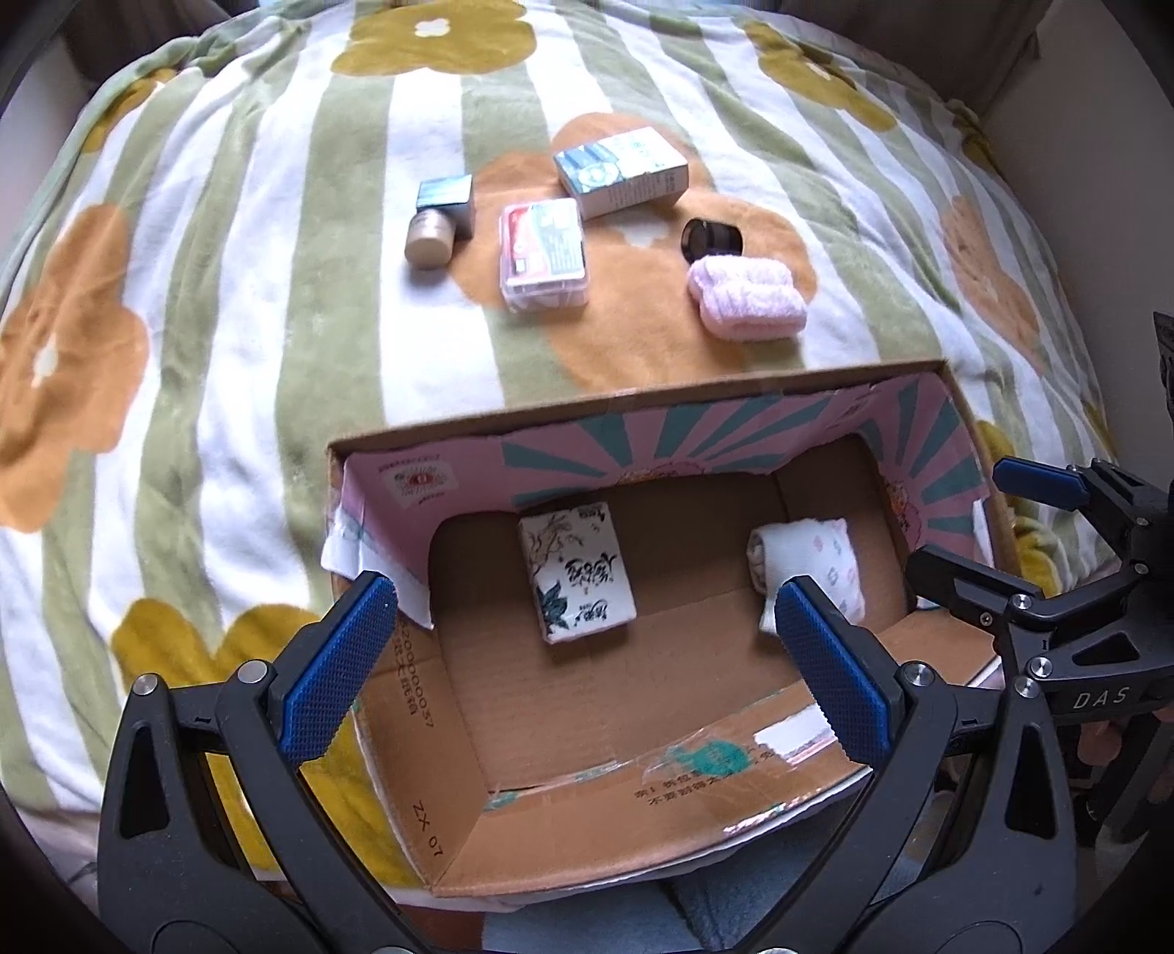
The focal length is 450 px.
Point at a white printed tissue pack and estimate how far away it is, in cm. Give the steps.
Pixel: (577, 580)
Edge pixels: (562, 510), (592, 634)
Span in the image = √((592 - 562)² + (634 - 510)²) = 128 px
Physical span ≈ 6.7 cm
Distance from the camera = focal length × physical span / span in the image = 450 × 6.7 / 128 = 23.6 cm
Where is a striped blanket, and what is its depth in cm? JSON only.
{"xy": [220, 331], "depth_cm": 24.2}
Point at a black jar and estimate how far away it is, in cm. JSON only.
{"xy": [710, 238], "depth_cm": 28.8}
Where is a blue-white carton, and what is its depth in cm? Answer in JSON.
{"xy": [620, 169], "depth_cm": 28.7}
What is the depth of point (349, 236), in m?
0.277
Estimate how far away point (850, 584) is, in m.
0.229
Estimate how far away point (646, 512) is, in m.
0.259
